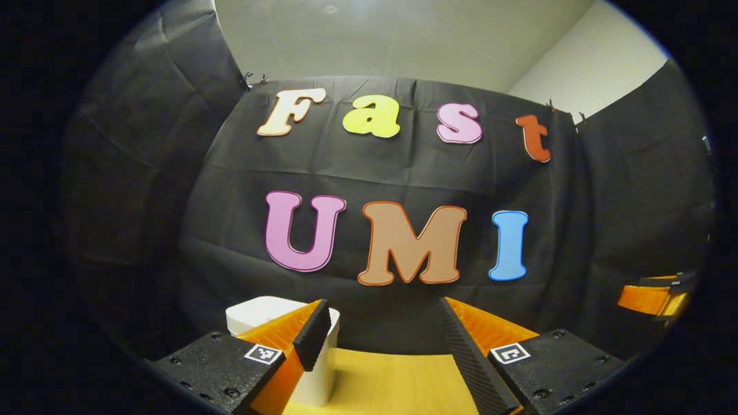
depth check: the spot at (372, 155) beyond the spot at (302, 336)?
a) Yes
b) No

a

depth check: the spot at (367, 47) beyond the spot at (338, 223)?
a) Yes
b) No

a

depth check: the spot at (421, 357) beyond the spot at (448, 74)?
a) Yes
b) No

b

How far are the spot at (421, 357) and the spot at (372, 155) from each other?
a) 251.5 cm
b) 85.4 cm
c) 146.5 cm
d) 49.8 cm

b

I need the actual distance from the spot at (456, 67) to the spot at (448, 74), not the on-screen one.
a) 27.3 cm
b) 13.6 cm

b

